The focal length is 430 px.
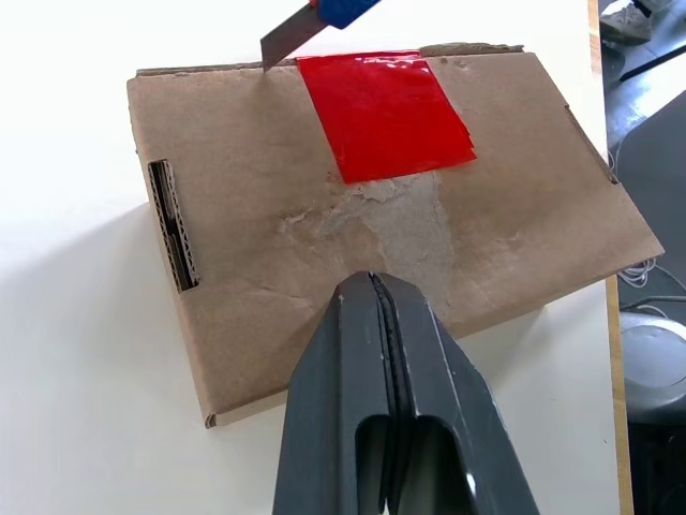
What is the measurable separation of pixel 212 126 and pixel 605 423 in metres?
0.18

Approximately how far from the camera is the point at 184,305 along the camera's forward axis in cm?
9.0

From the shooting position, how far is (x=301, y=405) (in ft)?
0.20

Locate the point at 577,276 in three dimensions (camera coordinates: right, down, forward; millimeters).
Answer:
(68, 5, 123)

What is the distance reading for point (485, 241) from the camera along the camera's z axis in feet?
0.39

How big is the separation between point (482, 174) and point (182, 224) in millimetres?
86

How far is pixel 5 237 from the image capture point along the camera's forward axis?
5.23 inches

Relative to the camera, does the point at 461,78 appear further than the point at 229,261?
Yes

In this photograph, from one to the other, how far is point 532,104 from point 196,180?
11.5cm

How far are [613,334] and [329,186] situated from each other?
149mm

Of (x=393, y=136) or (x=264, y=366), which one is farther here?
(x=393, y=136)

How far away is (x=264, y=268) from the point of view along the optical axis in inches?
3.85

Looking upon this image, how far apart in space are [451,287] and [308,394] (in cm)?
5.9

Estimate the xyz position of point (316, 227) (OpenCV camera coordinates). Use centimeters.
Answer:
(-0.7, -0.8, 10.6)

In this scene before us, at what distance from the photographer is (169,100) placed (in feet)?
0.35

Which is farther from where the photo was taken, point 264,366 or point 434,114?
point 434,114

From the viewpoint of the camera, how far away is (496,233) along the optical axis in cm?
12.0

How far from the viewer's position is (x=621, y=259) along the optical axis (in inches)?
5.11

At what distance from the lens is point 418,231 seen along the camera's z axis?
113 millimetres

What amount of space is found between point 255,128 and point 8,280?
0.09 metres

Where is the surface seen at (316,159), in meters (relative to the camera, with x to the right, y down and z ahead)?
(-0.007, -0.027, 0.113)
